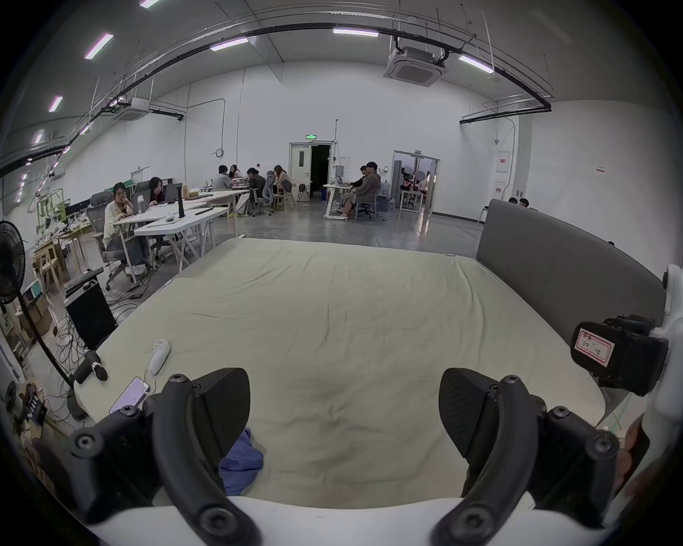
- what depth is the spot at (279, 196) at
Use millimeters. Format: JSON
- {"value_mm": 5046}
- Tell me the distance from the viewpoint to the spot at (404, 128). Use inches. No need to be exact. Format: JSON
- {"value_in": 222}
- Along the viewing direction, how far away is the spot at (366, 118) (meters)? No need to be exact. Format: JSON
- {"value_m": 5.56}
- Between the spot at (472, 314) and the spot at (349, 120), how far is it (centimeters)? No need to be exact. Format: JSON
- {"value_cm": 710}
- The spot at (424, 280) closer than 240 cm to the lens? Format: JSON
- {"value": true}
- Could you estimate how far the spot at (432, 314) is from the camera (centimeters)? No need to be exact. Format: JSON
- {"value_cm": 78}
